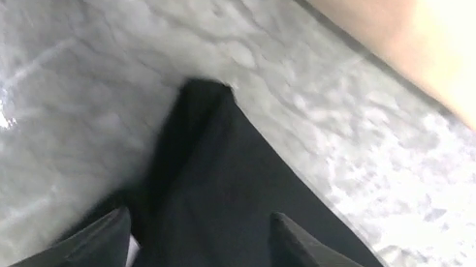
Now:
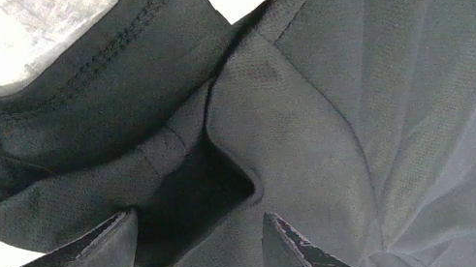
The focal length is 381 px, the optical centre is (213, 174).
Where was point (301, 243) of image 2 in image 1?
on the gripper
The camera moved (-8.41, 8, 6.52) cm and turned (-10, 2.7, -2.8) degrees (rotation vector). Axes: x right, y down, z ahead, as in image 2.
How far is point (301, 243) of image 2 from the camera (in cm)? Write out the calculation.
Same point in image 1: it moves with the camera, so can't triangulate
Estimated depth ≈ 10.8 cm
